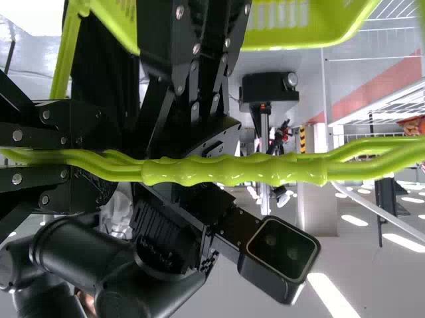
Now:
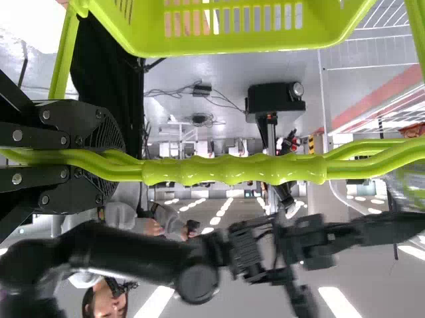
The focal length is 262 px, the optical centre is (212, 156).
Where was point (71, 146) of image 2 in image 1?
on the gripper
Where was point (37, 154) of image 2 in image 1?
on the gripper
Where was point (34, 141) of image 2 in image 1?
on the gripper
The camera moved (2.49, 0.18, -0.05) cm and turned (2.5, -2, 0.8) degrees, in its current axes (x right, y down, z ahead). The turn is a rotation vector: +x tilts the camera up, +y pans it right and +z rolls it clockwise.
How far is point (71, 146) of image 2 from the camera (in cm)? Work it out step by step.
In image 1: it moves with the camera, so can't triangulate
Depth by eye: about 15.6 cm
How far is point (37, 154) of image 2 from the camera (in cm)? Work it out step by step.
In image 1: it moves with the camera, so can't triangulate
Depth by eye: about 14.2 cm
